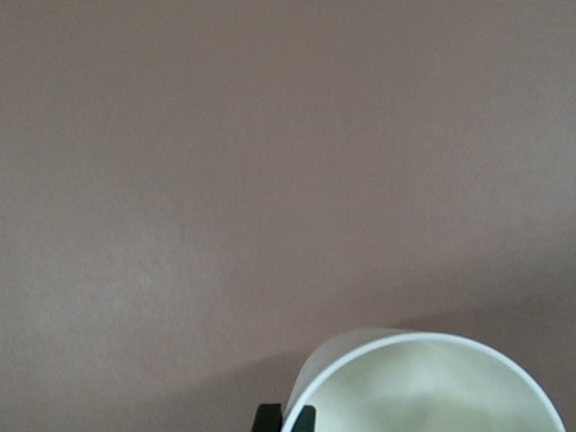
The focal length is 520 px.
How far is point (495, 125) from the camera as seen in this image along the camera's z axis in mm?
265

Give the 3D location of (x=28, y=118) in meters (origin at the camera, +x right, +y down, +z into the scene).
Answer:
(-0.134, -0.050, 0.278)

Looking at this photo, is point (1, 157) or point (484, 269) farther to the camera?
point (1, 157)

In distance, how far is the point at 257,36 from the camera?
0.913ft

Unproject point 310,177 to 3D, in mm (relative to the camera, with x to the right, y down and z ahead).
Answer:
(12, -19, 266)

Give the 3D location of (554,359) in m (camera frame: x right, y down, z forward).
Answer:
(0.134, 0.072, 0.246)

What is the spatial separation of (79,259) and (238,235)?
0.269 ft

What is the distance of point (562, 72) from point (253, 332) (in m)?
0.209

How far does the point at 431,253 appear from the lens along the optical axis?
257 mm

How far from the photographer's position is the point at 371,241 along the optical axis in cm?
26.0

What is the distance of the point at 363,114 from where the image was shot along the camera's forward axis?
0.269 meters

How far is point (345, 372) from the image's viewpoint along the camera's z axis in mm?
202

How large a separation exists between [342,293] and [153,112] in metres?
0.134

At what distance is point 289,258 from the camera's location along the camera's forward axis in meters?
0.260

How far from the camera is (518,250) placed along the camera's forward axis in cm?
25.5

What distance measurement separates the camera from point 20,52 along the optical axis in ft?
0.930

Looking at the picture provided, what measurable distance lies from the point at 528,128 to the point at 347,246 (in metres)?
0.112

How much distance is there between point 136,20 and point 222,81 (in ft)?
0.186

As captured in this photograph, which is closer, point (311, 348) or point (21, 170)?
point (311, 348)

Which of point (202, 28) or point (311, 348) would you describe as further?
point (202, 28)

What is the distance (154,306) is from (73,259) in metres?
0.048
